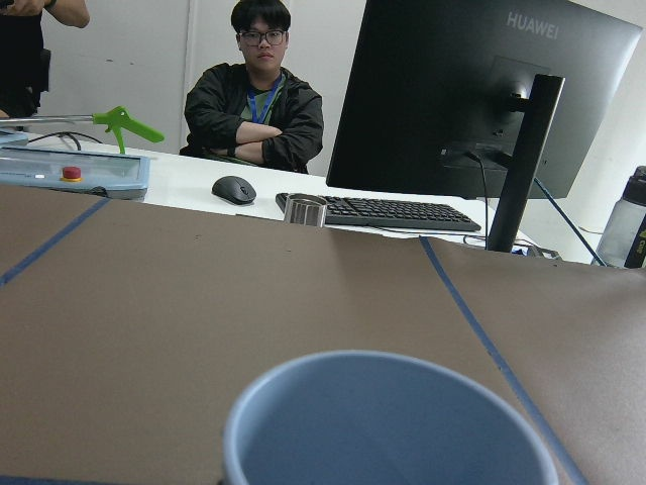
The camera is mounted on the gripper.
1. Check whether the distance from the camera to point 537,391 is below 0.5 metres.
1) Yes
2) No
1)
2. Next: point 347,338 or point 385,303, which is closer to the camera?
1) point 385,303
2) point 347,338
2)
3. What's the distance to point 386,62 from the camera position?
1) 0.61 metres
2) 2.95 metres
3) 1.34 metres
1)
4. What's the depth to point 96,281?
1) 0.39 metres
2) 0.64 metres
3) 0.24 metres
1)
